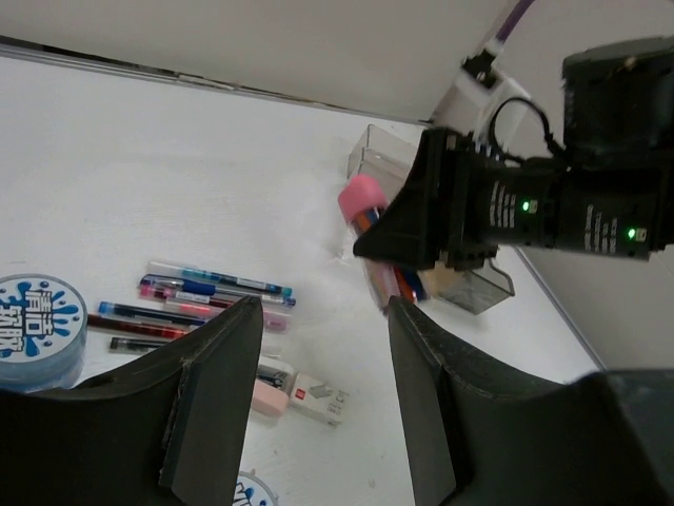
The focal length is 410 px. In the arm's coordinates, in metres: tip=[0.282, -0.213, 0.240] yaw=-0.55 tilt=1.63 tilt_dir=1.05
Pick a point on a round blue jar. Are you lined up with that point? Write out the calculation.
Round blue jar: at (43, 311)
Where the gripper would land if lowered vertically: (189, 470)
Error right in the picture ≈ -0.118 m
Error up in the picture ≈ 0.058 m
Picture right, in the arm's axes = (cos(yaw), sin(yaw)) = (cos(-0.55), sin(-0.55)) = (0.853, -0.523)
Picture up, in the arm's axes = (-sin(yaw), cos(yaw)) = (0.523, 0.853)
Move = error right × picture right + error up × picture up = -0.118 × (0.853, -0.523) + 0.058 × (0.523, 0.853) = (-0.070, 0.111) m
Target = tip + move = (0.282, -0.213) + (-0.070, 0.111) = (0.212, -0.102) m
Distance to move = √((-0.070)² + 0.111²) = 0.131 m
Lined up (within 0.02 m)? 0.131 ≥ 0.02, so no
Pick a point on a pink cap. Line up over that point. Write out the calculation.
Pink cap: at (361, 195)
Where the gripper would land if lowered vertically: (189, 470)
Error right in the picture ≈ 0.071 m
Error up in the picture ≈ 0.194 m
Picture right, in the arm's axes = (cos(yaw), sin(yaw)) = (cos(-0.55), sin(-0.55)) = (0.853, -0.523)
Picture up, in the arm's axes = (-sin(yaw), cos(yaw)) = (0.523, 0.853)
Move = error right × picture right + error up × picture up = 0.071 × (0.853, -0.523) + 0.194 × (0.523, 0.853) = (0.162, 0.128) m
Target = tip + move = (0.282, -0.213) + (0.162, 0.128) = (0.444, -0.085) m
Distance to move = √(0.162² + 0.128²) = 0.206 m
Lined up already (within 0.02 m)? 0.206 ≥ 0.02, so no
